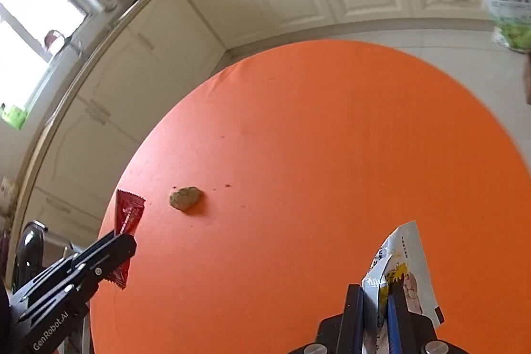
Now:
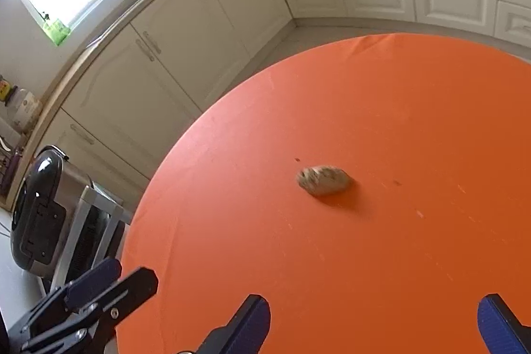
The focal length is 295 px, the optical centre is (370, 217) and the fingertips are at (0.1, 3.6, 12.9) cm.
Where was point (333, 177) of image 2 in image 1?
[187, 194]
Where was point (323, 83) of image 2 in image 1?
[191, 121]
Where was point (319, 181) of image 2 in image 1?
[178, 199]
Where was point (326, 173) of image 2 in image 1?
[182, 193]
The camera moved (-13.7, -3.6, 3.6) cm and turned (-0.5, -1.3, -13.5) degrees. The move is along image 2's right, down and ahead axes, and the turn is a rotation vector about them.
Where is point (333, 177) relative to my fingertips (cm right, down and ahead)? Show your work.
Same point in image 1: (187, 194)
Lens distortion: too large to triangulate
Depth ~ 21.6 cm
Right of the camera = (x - centre x) * depth / focal length = (333 - 370) * 21.6 / 295 = -2.7 cm
Down from the camera = (y - centre y) * depth / focal length = (177 - 217) * 21.6 / 295 = -2.9 cm
From the fingertips = (right, down, depth) - fingertips = (-2.7, -2.9, 21.6) - (0.1, 3.6, 12.9) = (-2.8, -6.5, 8.7) cm
If I closed now, would that point be between the fingertips? no
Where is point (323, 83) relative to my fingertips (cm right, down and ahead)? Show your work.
Same point in image 1: (191, 121)
Lens distortion: too large to triangulate
Depth ~ 27.6 cm
Right of the camera ~ -4.8 cm
Down from the camera ~ -13.7 cm
From the fingertips = (right, down, depth) - fingertips = (-4.8, -13.7, 27.6) - (0.1, 3.6, 12.9) = (-4.9, -17.3, 14.7) cm
If I closed now, would that point be between the fingertips? no
